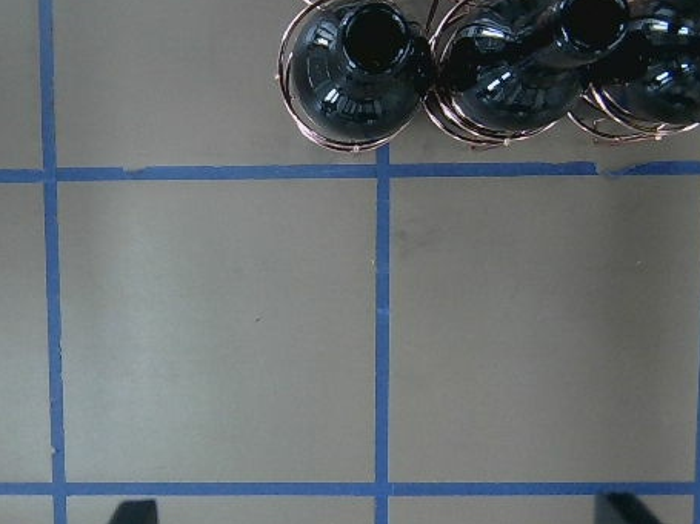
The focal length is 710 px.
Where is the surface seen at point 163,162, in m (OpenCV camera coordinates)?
(-0.136, -0.073, 0.513)

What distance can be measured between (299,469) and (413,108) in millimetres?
305

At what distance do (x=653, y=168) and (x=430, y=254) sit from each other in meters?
0.171

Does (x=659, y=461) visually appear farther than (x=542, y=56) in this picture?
Yes

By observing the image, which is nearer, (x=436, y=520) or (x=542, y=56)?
(x=542, y=56)

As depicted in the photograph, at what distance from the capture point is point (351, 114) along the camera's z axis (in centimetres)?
34.9

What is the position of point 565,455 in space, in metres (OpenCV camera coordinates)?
(0.160, 0.144, 0.537)

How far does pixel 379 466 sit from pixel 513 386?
11.6 cm

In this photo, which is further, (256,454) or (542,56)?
(256,454)

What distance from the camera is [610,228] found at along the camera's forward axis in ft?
1.708

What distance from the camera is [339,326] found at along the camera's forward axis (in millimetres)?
526

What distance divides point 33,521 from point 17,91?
32.5 centimetres

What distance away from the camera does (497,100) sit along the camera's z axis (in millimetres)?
352

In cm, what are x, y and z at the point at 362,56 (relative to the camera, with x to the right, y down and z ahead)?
(0.5, -7.6, 26.2)

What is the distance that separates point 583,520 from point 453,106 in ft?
1.102

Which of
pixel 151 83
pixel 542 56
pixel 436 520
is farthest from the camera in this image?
pixel 436 520

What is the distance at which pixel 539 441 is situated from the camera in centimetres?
53.6

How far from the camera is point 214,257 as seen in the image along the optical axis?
20.50 inches

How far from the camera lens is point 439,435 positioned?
53.5 cm

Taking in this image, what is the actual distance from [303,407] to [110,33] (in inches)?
12.16

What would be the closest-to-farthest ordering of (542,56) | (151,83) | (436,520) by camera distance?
(542,56), (151,83), (436,520)

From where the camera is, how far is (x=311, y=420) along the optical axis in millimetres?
533

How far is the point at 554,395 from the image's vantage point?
0.533 meters
